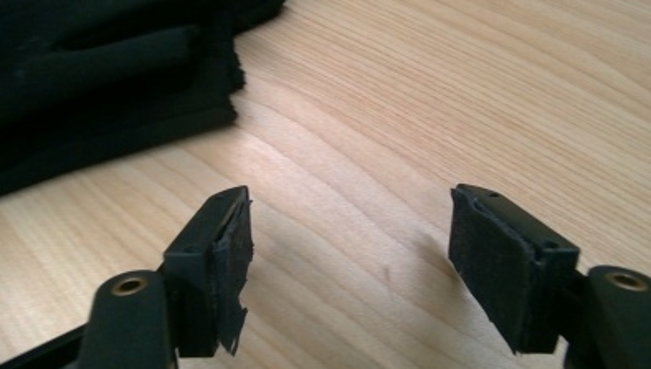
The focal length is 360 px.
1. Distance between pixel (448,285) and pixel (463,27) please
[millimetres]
~119 millimetres.
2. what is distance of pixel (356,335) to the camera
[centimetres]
~10.0 centimetres.
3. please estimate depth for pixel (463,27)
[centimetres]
~16.4 centimetres.
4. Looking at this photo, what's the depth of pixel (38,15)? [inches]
~4.4 inches.
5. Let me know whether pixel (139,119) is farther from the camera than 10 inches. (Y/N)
N.
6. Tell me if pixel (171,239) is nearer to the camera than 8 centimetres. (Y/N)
N.
